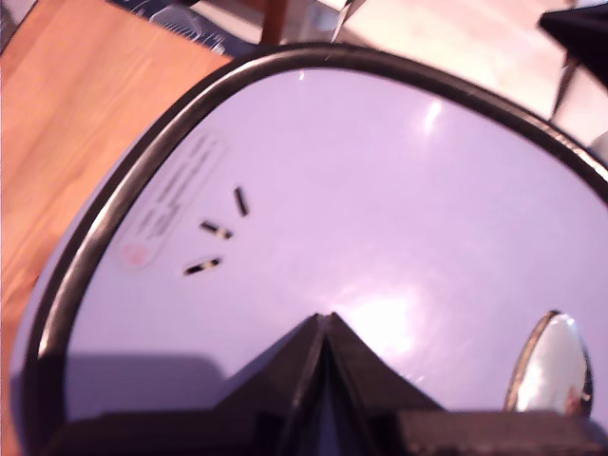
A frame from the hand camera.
### Does the point at (383, 394) lie beyond 6 cm of the camera?
[1] No [2] Yes
[2] Yes

### Give me the depth of the point at (570, 43).
[1] 198.1 cm [2] 37.8 cm [3] 114.0 cm [4] 65.6 cm
[2] 37.8 cm

### Please compare the point at (179, 426) and the point at (276, 379) and say which is nearer to the camera.
[1] the point at (179, 426) [2] the point at (276, 379)
[1] the point at (179, 426)

### depth of the point at (366, 434)
[1] 16.2 cm [2] 7.4 cm [3] 35.4 cm
[2] 7.4 cm

